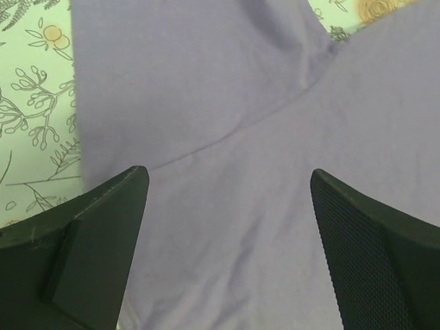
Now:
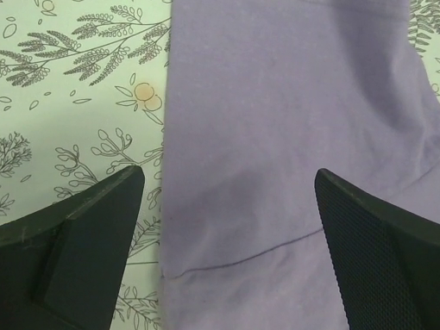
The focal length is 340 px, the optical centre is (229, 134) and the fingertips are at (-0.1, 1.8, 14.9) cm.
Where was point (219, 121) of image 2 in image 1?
[122, 54]
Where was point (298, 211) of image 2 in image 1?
[199, 124]
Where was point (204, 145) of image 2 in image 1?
[111, 74]
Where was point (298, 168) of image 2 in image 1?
[196, 88]
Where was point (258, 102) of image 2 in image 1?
[155, 34]
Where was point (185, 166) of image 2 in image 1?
[96, 94]
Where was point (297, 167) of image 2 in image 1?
[195, 87]
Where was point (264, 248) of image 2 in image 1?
[171, 157]
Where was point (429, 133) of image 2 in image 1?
[313, 52]
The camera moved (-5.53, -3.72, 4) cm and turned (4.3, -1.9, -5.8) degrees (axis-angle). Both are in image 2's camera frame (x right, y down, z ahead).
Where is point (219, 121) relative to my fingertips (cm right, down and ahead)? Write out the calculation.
Match in image 1: (122, 54)
Lens distortion: small
With the camera's turn undone = (122, 54) rotated by (-4.3, 1.9, 5.8) degrees = (143, 72)
Parallax in x = 143 − 219 = -76 px
Pixels from centre = 143 − 229 = -86 px
Depth = (focal length × move right − pixels from centre × move ahead) ÷ parallax = (340 × (-5.53) − (-86) × 4) ÷ (-76) = (-1880.2 − (-344)) ÷ (-76) = -1536.2 ÷ (-76) = 20.2 cm
Right of the camera = (x − centre x) × depth ÷ focal length = (219 − 229) × 20.2 ÷ 340 = -0.6 cm
Down from the camera = (y − centre y) × depth ÷ focal length = (121 − 134) × 20.2 ÷ 340 = -0.8 cm
Offset = (right, down, depth) − fingertips = (-0.6, -0.8, 20.2) − (-0.1, 1.8, 14.9) = (-0.5, -2.6, 5.3) cm
Between the fingers? no
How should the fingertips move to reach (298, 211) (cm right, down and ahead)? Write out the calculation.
Match in image 1: (199, 124)
Lens distortion: small
With the camera's turn undone = (199, 124) rotated by (-4.3, 1.9, 5.8) degrees = (210, 147)
Parallax in x = 210 − 298 = -88 px
Pixels from centre = 210 − 229 = -19 px
Depth = (focal length × move right − pixels from centre × move ahead) ÷ parallax = (340 × (-5.53) − (-19) × 4) ÷ (-88) = (-1880.2 − (-76)) ÷ (-88) = -1804.2 ÷ (-88) = 20.5 cm
Right of the camera = (x − centre x) × depth ÷ focal length = (298 − 229) × 20.5 ÷ 340 = 4.2 cm
Down from the camera = (y − centre y) × depth ÷ focal length = (211 − 134) × 20.5 ÷ 340 = 4.6 cm
Offset = (right, down, depth) − fingertips = (4.2, 4.6, 20.5) − (-0.1, 1.8, 14.9) = (4.3, 2.8, 5.6) cm
Between the fingers? no
